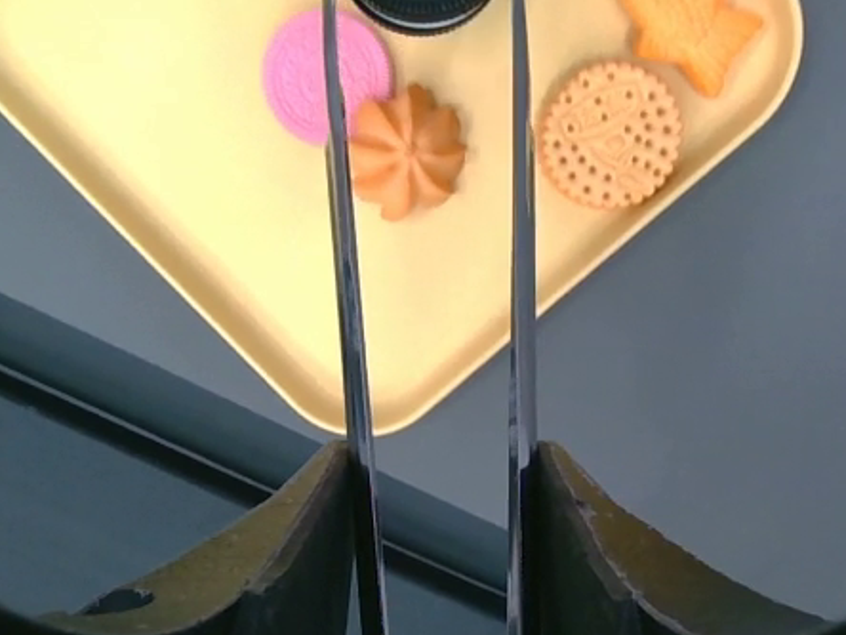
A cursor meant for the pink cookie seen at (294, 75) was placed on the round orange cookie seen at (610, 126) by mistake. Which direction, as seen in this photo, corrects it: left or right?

left

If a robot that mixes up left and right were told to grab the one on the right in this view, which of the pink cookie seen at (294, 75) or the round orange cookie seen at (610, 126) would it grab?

the pink cookie

